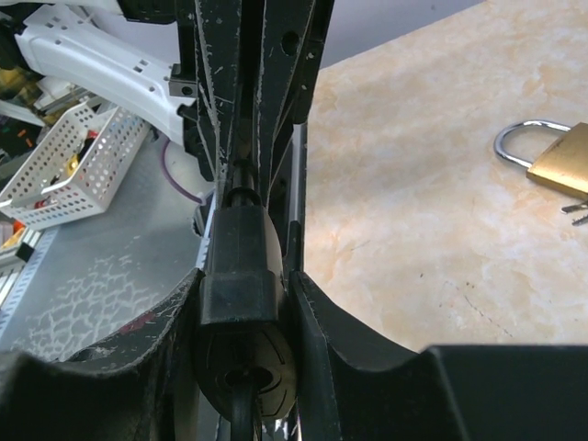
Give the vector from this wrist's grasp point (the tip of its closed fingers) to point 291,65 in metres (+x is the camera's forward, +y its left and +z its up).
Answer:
(0.013, -0.014, 0.084)

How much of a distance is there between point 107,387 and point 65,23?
0.450 metres

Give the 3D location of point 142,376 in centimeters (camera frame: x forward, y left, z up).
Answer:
(5.9, 2.3, -2.4)

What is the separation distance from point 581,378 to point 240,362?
7.8 centimetres

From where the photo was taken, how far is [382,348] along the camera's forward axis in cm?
7.8

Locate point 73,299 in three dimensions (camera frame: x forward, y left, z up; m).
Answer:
(0.523, 0.305, -0.110)

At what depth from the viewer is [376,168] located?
0.445 m

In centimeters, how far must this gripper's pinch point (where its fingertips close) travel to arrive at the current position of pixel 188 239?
37.1

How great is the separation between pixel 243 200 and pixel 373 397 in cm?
10.7

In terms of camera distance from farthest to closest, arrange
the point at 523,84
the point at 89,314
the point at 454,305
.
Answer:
1. the point at 89,314
2. the point at 523,84
3. the point at 454,305

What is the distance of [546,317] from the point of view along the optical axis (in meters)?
0.283

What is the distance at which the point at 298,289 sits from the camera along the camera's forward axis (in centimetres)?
12.2

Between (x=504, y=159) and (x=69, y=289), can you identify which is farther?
(x=69, y=289)

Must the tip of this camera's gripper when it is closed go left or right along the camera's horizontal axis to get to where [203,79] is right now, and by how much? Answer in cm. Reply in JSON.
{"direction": "left", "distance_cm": 2.9}

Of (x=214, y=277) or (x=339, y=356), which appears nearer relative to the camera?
(x=339, y=356)

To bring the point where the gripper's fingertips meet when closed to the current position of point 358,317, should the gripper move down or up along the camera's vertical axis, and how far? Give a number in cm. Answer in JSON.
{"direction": "down", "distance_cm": 6.1}

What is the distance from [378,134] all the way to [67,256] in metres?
0.501

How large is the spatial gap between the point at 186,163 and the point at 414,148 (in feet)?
1.157

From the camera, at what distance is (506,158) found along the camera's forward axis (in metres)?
0.373

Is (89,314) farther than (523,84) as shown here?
Yes

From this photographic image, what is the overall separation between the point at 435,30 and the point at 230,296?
0.584 meters

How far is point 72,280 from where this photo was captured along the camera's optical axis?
554mm

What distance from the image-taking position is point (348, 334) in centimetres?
8.7

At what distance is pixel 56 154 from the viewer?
76.8 centimetres

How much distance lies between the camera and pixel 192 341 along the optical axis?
0.100m

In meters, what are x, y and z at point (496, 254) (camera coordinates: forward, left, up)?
(0.326, -0.160, -0.027)

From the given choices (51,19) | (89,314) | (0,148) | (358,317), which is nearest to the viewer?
(358,317)
